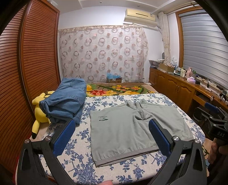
Depth estimate for the flowered blanket at x=114, y=89, please. Answer in a sentence.
In camera coordinates, the flowered blanket at x=114, y=89 has a depth of 1.330m.
How far would I have to move to get from the flowered blanket at x=114, y=89 to the blue-flowered cloth at x=79, y=159 in a straight line? Answer in a sentence.
The straight-line distance between the flowered blanket at x=114, y=89 and the blue-flowered cloth at x=79, y=159 is 1.184m.
Compute the depth of the point at x=67, y=155 in camera coordinates. Answer in a sentence.
The distance between the lens and the point at x=67, y=155 is 0.186m.
